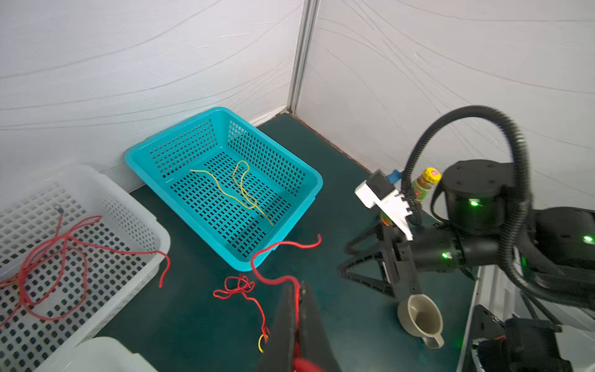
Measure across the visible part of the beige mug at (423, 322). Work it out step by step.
Physical span ≈ 7.1 cm
Edges: (408, 332), (440, 312)
Span in the image = √((440 - 408)² + (332 - 312)²) = 38 px
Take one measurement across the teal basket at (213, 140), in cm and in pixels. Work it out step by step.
Physical span ≈ 25.8 cm
Edges: (182, 218), (264, 134)
Span in the image = √((264 - 182)² + (218 - 134)²) = 117 px
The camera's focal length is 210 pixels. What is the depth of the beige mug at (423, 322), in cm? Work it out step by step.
Depth = focal length × physical span / span in the image = 210 × 7.1 / 38 = 39.2 cm
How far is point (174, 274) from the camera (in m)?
0.400
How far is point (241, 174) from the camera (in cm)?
56.9
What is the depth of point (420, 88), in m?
0.521
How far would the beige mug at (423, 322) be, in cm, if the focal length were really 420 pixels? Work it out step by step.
Depth = focal length × physical span / span in the image = 420 × 7.1 / 38 = 78.5 cm
